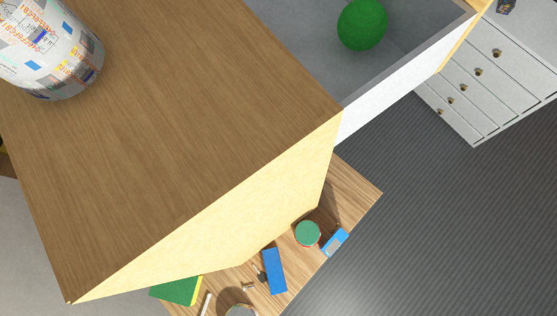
The real-world distance between the box at (334, 241) and the sponge at (178, 290) is approximately forty-one centimetres.
The camera is separated from the ball at (362, 24) by thirty-six centimetres.
Going straight from the block at (274, 270) to point (10, 116) covers sixty centimetres.
The distance from the camera to point (30, 76) is twenty-two centimetres.
The distance from the camera to the sponge at (178, 290) is seventy-one centimetres.
For the block at (274, 270) versus point (185, 139), the deeper object is the block at (274, 270).
Point (304, 293) appears at a camera distance of one hundred forty-six centimetres.
